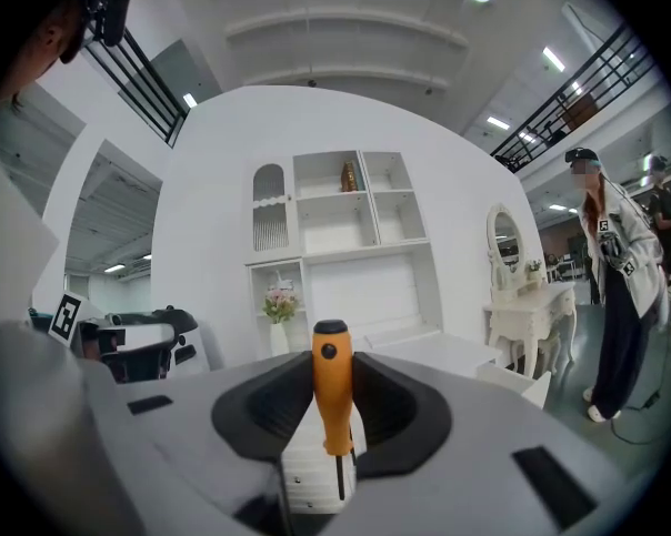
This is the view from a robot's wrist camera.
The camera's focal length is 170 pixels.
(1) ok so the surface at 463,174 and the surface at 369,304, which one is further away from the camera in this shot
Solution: the surface at 463,174
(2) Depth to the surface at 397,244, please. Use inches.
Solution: about 33.4 inches
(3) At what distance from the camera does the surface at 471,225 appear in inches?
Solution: about 46.0 inches
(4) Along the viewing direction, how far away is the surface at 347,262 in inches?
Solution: about 41.7 inches
